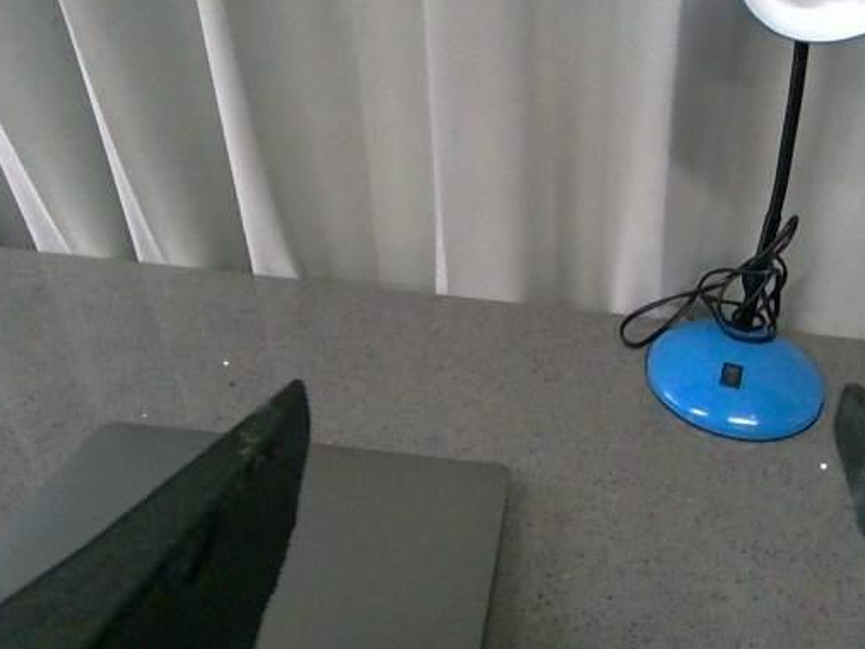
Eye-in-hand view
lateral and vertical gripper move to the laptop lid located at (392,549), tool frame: 7.6 cm left, 29.4 cm down
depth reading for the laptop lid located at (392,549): 41.0 cm
